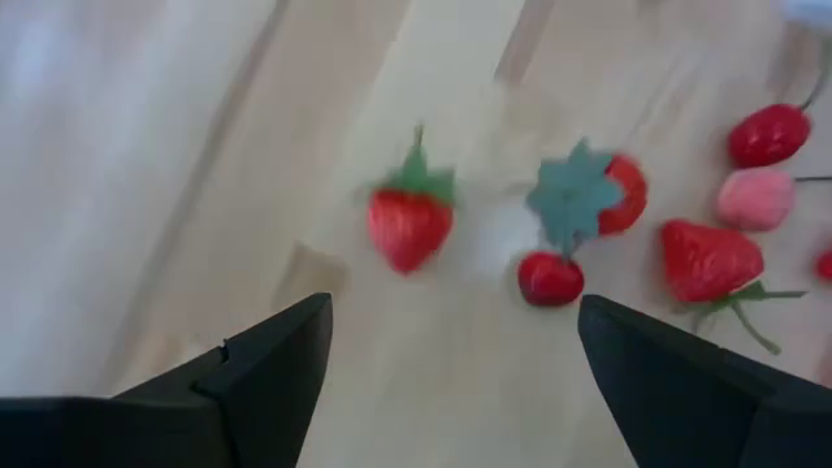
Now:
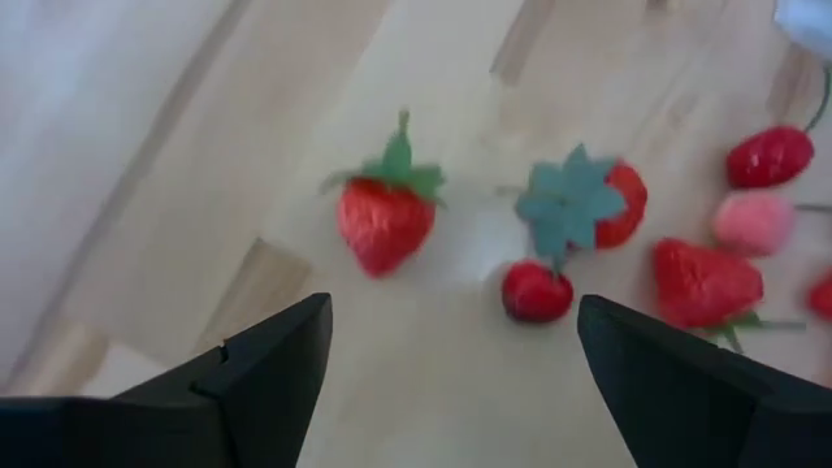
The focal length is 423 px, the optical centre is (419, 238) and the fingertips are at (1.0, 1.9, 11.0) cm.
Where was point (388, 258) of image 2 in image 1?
[413, 256]
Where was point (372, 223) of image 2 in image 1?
[397, 226]
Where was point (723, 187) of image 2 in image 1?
[725, 167]
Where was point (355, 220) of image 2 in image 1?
[382, 225]
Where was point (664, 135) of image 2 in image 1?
[665, 122]
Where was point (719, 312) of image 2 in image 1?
[724, 287]
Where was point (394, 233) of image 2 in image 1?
[417, 234]
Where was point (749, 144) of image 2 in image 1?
[748, 125]
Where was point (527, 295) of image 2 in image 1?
[540, 283]
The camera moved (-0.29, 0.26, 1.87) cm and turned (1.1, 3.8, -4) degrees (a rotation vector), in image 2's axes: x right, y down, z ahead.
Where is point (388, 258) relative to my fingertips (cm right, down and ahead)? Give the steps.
Same point in image 1: (413, 256)
Lens distortion: small
Corrected for the turn = (413, 256) rotated by (-1.1, -3.8, 4) degrees = (383, 263)
Disparity in x = 383 - 388 = -5 px, too small to triangulate
Depth by eye: about 14.0 cm
Right of the camera = (x - centre x) * depth / focal length = (388 - 419) * 14.0 / 423 = -1.0 cm
Down from the camera = (y - centre y) * depth / focal length = (258 - 238) * 14.0 / 423 = 0.7 cm
Offset = (right, down, depth) - fingertips = (-1.0, 0.7, 14.0) - (1.0, 1.9, 11.0) = (-2.0, -1.2, 3.0) cm
Is that point where the fingertips would close? no
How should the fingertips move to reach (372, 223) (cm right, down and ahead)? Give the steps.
Same point in image 1: (397, 226)
Lens distortion: small
Corrected for the turn = (397, 226) rotated by (-1.1, -3.8, 4) degrees = (369, 232)
Disparity in y = 232 - 223 = 9 px, too small to triangulate
Depth by eye: about 13.4 cm
Right of the camera = (x - centre x) * depth / focal length = (372 - 419) * 13.4 / 423 = -1.5 cm
Down from the camera = (y - centre y) * depth / focal length = (223 - 238) * 13.4 / 423 = -0.5 cm
Offset = (right, down, depth) - fingertips = (-1.5, -0.5, 13.4) - (1.0, 1.9, 11.0) = (-2.5, -2.4, 2.4) cm
Is that point where the fingertips would close? no
